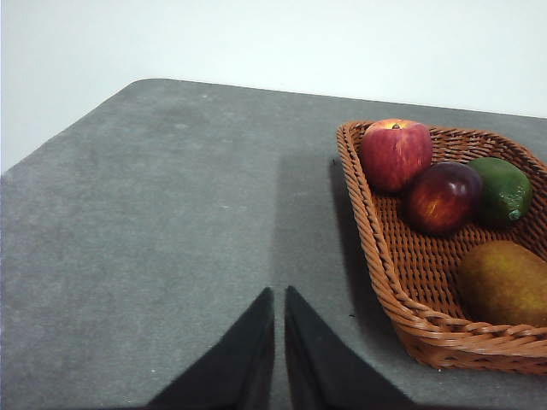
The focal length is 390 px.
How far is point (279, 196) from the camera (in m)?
0.402
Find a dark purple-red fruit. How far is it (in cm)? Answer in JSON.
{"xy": [443, 197], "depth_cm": 31.8}
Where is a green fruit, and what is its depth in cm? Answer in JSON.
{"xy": [501, 190], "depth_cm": 33.7}
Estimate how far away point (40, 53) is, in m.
0.673
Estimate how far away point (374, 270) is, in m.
0.226
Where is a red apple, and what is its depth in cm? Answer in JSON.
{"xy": [394, 152], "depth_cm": 36.3}
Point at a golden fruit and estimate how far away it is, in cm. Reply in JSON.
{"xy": [504, 282], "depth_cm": 24.3}
